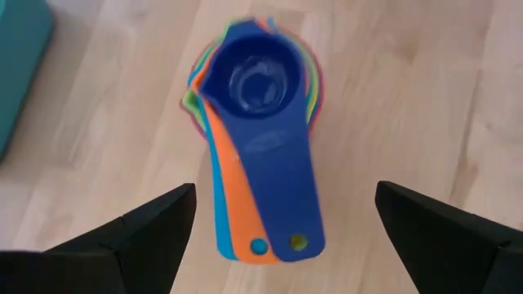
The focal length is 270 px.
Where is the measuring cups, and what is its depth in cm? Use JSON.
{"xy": [261, 122], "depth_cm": 13.9}
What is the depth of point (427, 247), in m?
0.08
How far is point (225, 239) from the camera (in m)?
0.15
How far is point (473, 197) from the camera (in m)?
0.19
